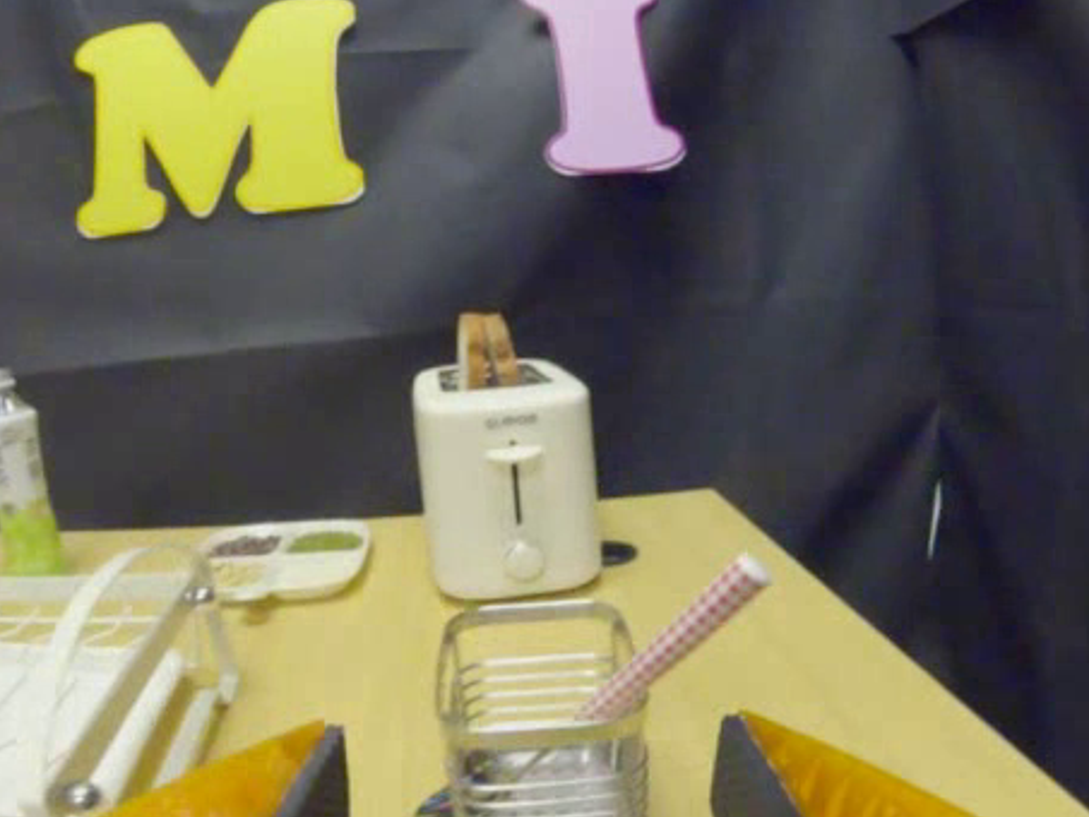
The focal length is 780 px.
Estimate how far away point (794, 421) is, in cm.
88.4
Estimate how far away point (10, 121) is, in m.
0.697
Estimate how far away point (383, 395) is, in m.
0.826
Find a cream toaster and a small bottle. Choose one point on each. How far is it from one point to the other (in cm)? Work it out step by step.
Cream toaster: at (510, 488), depth ≈ 51.1 cm
Small bottle: at (8, 445), depth ≈ 53.9 cm
Gap in the image plane ≈ 42.7 cm
Depth gap = 53.9 - 51.1 = 2.8 cm
Total distance = √(gap in the image plane² + depth gap²) = √(42.7² + 2.8²) = 42.8 cm
